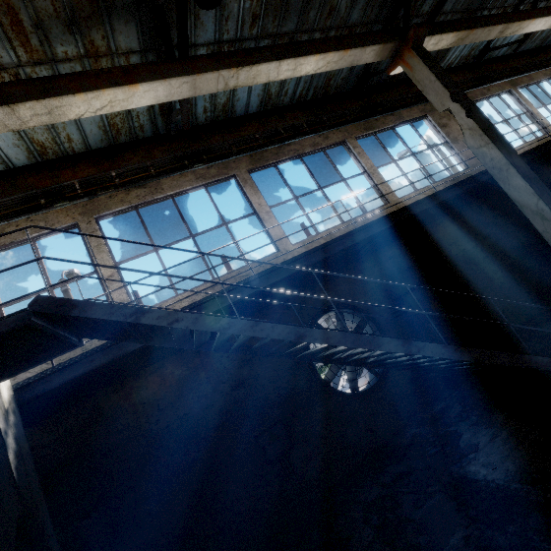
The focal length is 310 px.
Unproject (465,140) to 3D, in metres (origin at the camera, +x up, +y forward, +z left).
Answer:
(3.23, 7.34, -4.54)

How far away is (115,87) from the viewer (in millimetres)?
5069

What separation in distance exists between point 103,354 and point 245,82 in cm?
568

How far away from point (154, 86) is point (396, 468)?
7.75 meters

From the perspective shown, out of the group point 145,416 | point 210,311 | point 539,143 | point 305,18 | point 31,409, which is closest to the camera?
point 210,311

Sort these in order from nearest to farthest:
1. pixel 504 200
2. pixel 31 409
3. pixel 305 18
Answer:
pixel 31 409
pixel 305 18
pixel 504 200

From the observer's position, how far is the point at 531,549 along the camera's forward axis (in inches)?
126

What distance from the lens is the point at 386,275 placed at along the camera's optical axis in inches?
342

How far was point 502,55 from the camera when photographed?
47.9 feet

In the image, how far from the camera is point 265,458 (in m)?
6.44

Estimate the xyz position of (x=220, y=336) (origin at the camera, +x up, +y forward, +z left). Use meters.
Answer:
(-0.57, 3.01, 0.52)

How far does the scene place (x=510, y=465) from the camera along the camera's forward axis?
173 inches

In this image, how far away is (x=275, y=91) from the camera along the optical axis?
935 centimetres

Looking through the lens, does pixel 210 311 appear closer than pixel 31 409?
Yes

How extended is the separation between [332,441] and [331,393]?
37.5 inches

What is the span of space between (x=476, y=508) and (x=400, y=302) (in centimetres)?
466

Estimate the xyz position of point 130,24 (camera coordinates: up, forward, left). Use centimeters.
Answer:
(490, 590, 282)

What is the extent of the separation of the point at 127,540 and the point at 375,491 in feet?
14.0

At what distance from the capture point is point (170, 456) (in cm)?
615

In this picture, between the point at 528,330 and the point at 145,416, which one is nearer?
the point at 145,416

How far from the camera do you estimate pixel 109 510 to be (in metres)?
5.68

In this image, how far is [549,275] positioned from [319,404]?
29.1 ft

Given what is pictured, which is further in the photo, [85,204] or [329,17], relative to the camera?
[329,17]
